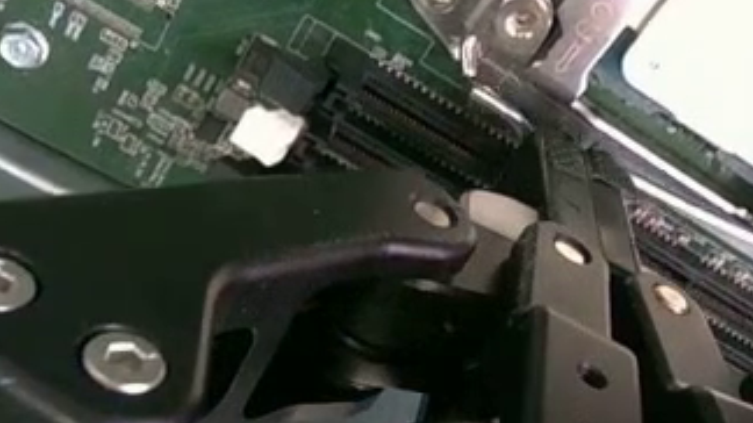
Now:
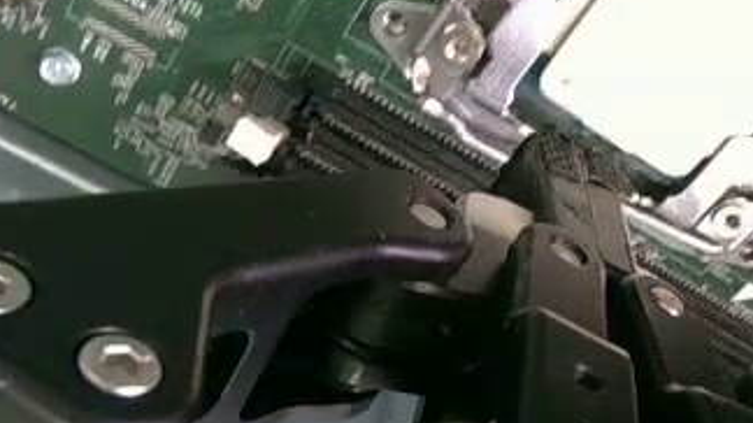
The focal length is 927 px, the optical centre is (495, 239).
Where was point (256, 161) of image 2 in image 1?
[268, 161]
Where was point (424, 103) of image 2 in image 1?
[473, 91]
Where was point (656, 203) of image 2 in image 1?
out of view
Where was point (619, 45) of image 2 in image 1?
[724, 18]
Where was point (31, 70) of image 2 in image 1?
out of view
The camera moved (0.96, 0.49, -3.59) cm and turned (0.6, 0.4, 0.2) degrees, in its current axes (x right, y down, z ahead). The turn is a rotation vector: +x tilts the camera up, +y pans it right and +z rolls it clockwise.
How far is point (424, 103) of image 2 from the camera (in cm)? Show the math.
Same point in image 1: (473, 91)
Lens distortion: small
Corrected for the turn = (473, 91) rotated by (-0.6, -0.4, -0.2) degrees = (466, 101)
Disparity in x = 466 - 424 = 42 px
Pixels from centre = 466 - 495 = -29 px
Depth = (focal length * move right - pixels from centre * move ahead) / disparity = (927 * 0.96 - (-29) * (-3.59)) / 42 = (889.92 - 104.11) / 42 = 785.81 / 42 = 18.7 cm
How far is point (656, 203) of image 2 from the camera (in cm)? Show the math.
Same point in image 1: out of view, so can't triangulate
Estimated depth: about 19.7 cm
